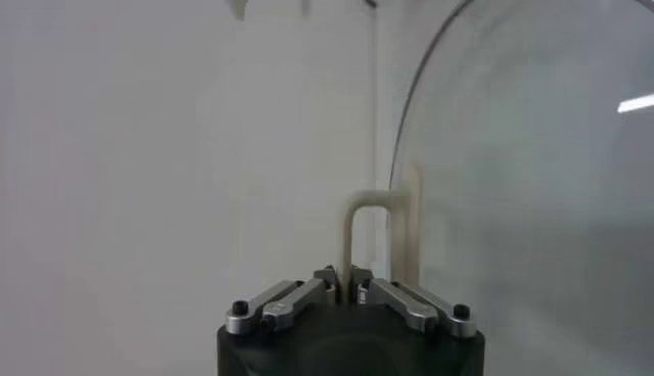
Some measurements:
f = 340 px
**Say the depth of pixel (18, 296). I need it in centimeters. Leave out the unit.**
54.0

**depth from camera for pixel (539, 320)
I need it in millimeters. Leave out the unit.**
186

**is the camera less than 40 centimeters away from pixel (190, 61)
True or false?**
False.

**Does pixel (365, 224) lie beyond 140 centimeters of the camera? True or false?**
False.

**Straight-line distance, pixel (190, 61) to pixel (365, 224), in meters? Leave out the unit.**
0.395

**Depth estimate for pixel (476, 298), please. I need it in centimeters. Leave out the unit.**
25.3

